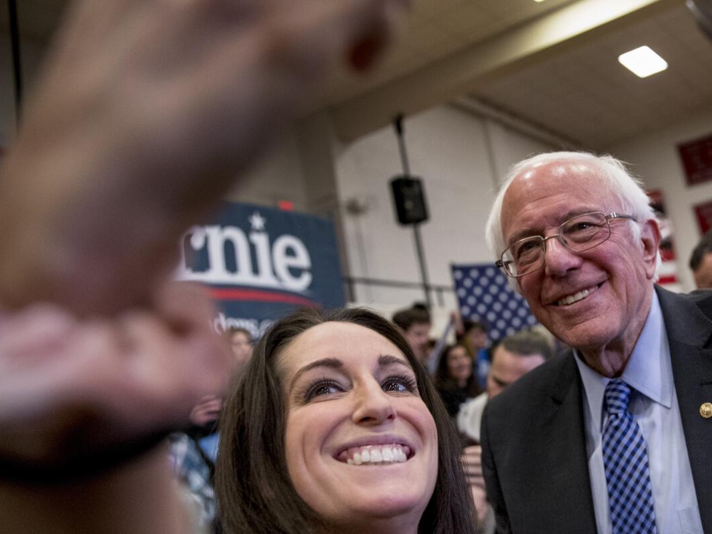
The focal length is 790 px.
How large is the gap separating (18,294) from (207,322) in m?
0.07

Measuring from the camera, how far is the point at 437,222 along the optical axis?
989cm

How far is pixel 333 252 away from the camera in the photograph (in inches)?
265

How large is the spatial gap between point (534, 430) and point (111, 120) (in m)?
1.89

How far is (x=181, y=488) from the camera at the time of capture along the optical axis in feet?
1.34

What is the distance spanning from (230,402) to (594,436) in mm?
891

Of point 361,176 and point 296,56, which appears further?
point 361,176

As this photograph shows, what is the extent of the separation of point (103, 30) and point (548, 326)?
5.50 ft

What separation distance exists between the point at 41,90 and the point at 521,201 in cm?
169

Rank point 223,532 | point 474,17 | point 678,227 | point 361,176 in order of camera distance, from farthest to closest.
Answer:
1. point 678,227
2. point 361,176
3. point 474,17
4. point 223,532

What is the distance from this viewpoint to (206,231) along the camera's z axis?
5.24 m

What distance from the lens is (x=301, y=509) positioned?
4.43 ft

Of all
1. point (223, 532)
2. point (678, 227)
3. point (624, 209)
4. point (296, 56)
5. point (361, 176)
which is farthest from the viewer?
point (678, 227)

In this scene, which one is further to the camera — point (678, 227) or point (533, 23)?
point (678, 227)

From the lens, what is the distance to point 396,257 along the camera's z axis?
9230 millimetres

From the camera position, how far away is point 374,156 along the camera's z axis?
9.32 metres

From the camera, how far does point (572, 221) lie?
1.83m

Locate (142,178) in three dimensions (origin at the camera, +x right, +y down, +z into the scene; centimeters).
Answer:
(-7, -3, 28)

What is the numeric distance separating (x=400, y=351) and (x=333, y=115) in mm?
7405

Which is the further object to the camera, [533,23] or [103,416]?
[533,23]

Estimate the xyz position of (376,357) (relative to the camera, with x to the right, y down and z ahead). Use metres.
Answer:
(0.04, 0.17, 1.50)

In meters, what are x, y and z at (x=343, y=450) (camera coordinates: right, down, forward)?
(-0.02, 0.31, 1.35)

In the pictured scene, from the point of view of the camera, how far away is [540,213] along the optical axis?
186 cm
